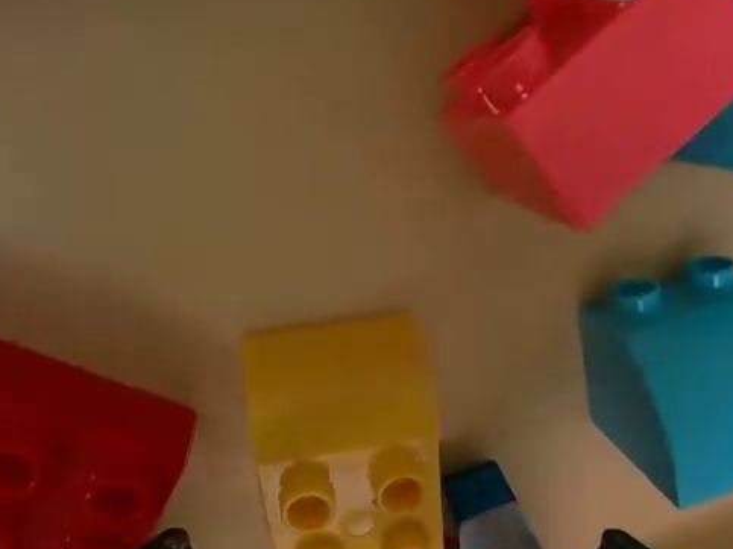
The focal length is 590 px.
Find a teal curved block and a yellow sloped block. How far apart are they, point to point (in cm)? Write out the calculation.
Teal curved block: pixel (710, 381), depth ≈ 10.4 cm
Yellow sloped block: pixel (345, 455), depth ≈ 9.9 cm
Difference across the image ≈ 6.5 cm
Depth difference = 10.4 − 9.9 = 0.5 cm
Distance = √(difference across the image² + depth difference²) = √(6.5² + 0.5²) = 6.5 cm
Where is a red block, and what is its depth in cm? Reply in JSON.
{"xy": [28, 449], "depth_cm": 9.2}
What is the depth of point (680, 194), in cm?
11.6
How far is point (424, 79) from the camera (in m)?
0.099
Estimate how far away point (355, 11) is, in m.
0.093
